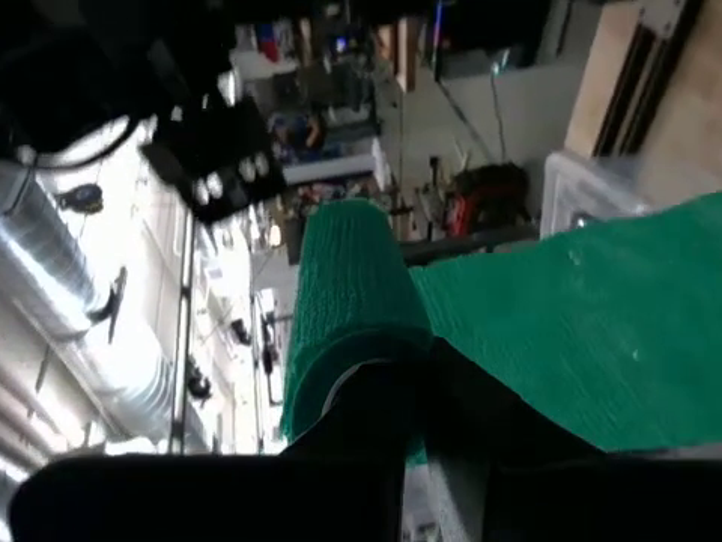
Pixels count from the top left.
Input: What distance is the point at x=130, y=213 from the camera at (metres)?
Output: 3.65
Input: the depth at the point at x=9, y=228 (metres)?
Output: 2.27
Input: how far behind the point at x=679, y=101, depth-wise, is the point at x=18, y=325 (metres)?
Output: 1.94
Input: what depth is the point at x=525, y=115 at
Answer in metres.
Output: 2.58
